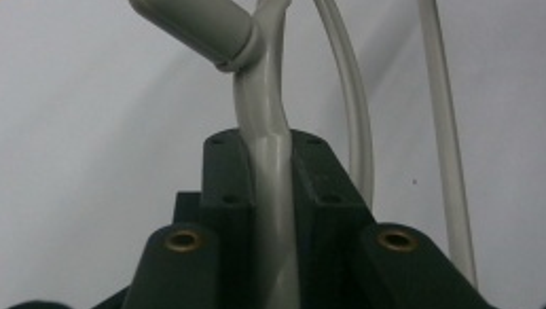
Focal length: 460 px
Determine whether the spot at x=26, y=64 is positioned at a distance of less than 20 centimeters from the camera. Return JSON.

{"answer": false}

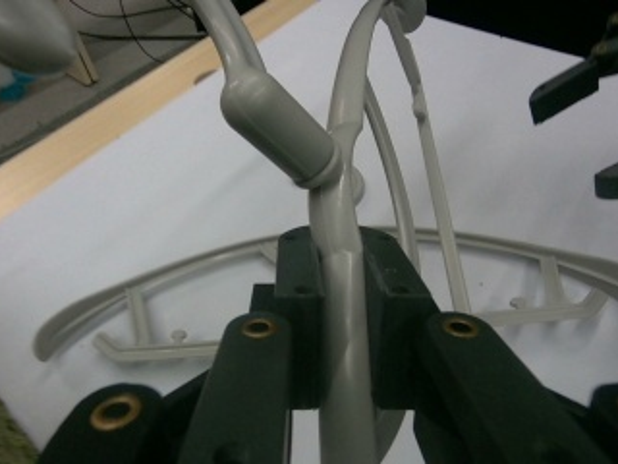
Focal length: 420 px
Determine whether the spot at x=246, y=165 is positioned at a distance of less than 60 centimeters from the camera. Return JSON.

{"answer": true}

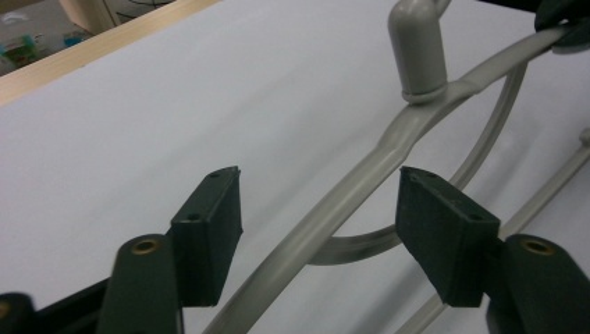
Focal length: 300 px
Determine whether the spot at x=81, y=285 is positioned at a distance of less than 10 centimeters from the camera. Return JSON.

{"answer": false}

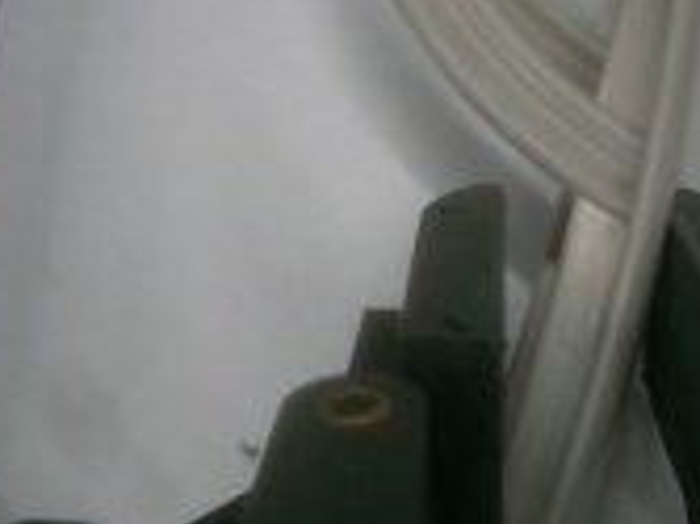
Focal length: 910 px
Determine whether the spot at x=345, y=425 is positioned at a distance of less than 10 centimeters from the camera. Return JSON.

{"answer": true}

